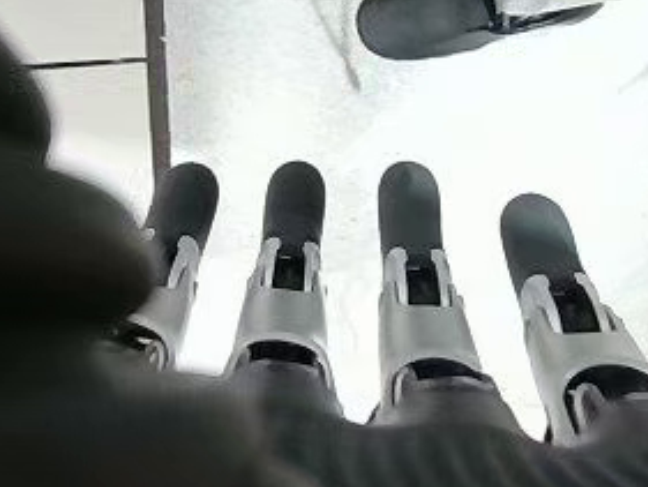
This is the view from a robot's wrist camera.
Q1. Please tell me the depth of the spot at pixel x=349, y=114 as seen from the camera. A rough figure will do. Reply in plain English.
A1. Looking through the camera, the spot at pixel x=349, y=114 is about 57 centimeters away.

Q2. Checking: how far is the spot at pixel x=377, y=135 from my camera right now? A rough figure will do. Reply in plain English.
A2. The estimated depth of the spot at pixel x=377, y=135 from the camera is 58 centimeters.

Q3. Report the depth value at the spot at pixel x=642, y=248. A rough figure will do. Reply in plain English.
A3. The spot at pixel x=642, y=248 appears at a camera distance of 57 centimeters.

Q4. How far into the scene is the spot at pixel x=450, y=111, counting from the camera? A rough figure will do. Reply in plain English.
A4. Along the camera's viewing axis, the spot at pixel x=450, y=111 is 56 centimeters out.

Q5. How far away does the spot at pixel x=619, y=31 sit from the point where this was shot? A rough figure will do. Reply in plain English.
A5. From the lens, the spot at pixel x=619, y=31 is about 54 centimeters away.

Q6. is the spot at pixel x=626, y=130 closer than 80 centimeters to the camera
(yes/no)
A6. yes

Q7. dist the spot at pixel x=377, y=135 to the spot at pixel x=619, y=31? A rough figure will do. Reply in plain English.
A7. The distance separating the spot at pixel x=377, y=135 and the spot at pixel x=619, y=31 is roughly 20 centimeters.

